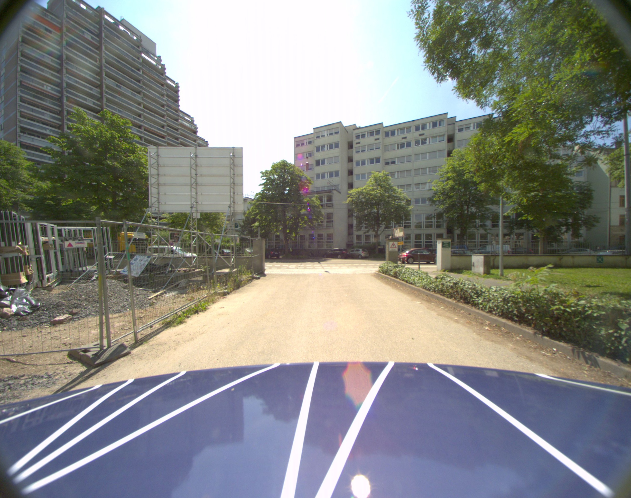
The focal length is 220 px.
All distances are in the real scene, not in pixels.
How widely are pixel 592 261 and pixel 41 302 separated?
2331 centimetres

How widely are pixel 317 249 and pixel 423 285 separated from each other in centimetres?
3282

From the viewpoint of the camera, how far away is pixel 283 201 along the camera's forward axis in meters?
29.7

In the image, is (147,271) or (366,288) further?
(147,271)

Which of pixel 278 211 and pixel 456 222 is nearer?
pixel 278 211

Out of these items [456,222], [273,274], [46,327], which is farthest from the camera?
[456,222]

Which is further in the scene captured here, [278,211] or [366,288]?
[278,211]

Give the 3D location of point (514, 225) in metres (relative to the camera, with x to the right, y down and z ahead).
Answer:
(31.48, -4.23, 35.36)

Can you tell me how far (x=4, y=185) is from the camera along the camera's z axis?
16097 mm

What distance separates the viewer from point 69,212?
32.9 meters

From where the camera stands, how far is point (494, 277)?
9.97 meters

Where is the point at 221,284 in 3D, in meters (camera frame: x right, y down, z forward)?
(-3.67, 1.29, 8.57)

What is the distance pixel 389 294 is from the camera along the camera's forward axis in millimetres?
7479

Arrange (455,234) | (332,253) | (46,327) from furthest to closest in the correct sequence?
(455,234) > (332,253) > (46,327)

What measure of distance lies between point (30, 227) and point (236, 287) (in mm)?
6996

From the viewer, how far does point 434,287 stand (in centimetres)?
636

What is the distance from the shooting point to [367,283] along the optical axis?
32.3ft

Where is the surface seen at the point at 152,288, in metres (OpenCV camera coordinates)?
(-6.46, 1.46, 8.70)

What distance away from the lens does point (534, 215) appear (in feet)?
55.6

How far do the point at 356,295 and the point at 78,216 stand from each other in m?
42.7

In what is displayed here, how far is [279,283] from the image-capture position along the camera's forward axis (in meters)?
10.0

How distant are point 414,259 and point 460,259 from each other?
7.88 meters

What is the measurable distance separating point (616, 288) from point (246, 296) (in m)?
12.1
